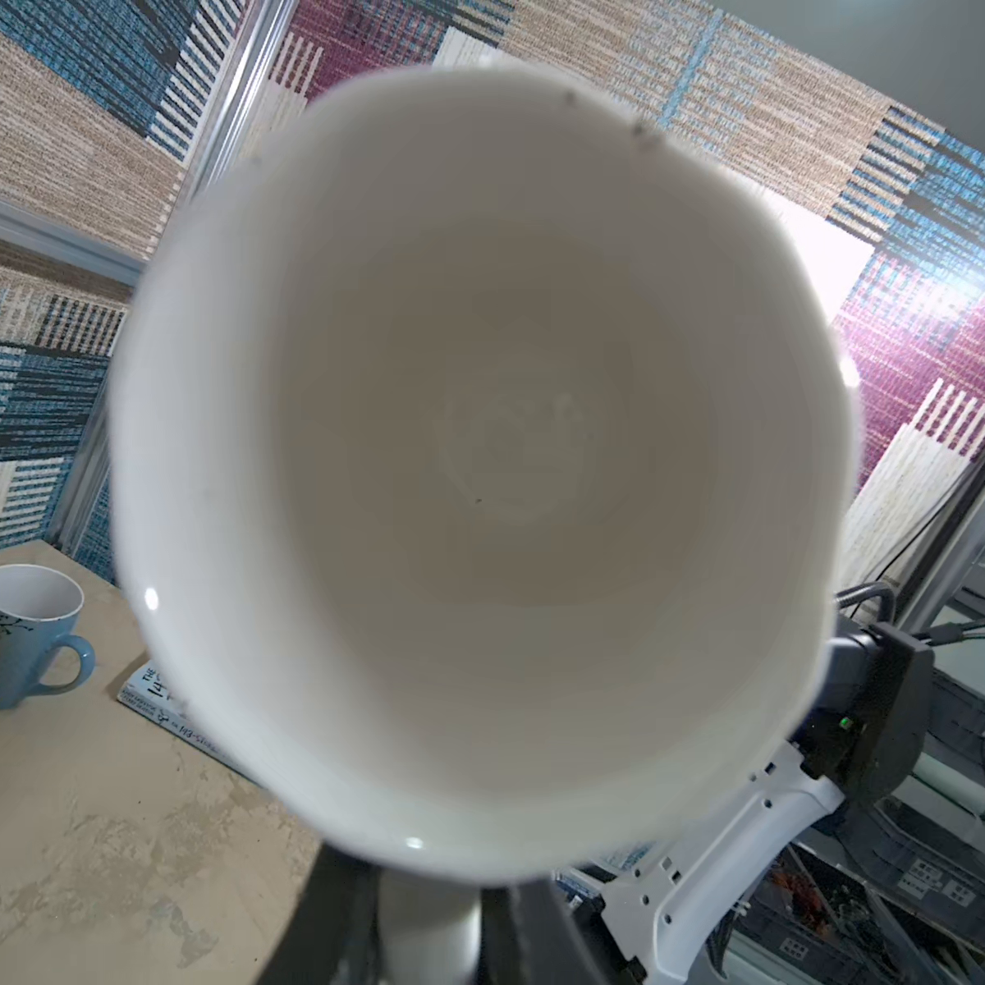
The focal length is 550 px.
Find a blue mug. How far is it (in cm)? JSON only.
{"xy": [25, 597], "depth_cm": 51.9}
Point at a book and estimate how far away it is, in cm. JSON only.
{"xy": [146, 695], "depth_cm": 58.6}
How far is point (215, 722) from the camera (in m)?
0.063
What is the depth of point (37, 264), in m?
0.596
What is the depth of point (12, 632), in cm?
47.2
